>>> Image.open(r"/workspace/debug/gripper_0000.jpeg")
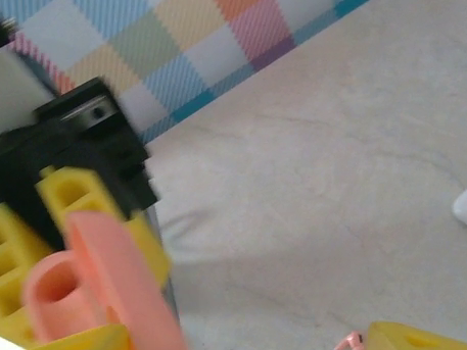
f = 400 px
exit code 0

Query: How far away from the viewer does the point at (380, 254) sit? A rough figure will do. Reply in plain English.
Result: Close to 16 inches.
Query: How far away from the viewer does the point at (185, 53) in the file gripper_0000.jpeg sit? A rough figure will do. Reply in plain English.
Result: 27 inches from the camera.
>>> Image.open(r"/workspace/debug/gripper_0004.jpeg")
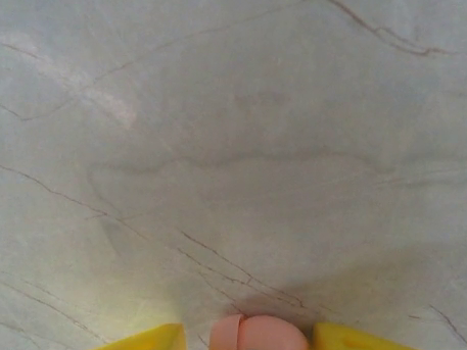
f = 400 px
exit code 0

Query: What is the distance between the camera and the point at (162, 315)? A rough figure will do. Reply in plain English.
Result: 4 inches from the camera.
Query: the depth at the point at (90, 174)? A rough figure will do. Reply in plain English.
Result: Somewhere near 3 inches.
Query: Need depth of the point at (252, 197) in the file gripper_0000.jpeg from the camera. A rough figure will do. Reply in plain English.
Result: Somewhere near 21 inches.
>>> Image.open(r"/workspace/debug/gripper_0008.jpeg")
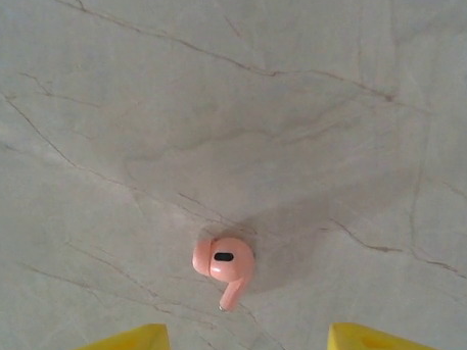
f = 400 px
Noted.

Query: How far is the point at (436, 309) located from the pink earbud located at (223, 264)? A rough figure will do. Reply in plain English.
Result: Approximately 3 inches.
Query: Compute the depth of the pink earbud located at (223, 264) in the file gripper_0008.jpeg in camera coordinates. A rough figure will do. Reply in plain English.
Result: It's roughly 5 inches from the lens.
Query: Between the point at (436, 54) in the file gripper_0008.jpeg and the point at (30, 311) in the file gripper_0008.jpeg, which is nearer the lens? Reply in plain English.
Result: Going with the point at (436, 54) in the file gripper_0008.jpeg.
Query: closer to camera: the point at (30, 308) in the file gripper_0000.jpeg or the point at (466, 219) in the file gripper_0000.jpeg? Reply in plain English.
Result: the point at (30, 308) in the file gripper_0000.jpeg
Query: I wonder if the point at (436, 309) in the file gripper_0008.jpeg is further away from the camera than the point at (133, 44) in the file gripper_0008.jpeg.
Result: Yes
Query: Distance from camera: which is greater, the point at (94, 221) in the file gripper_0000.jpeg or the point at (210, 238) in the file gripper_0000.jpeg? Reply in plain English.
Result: I'd go with the point at (210, 238) in the file gripper_0000.jpeg.
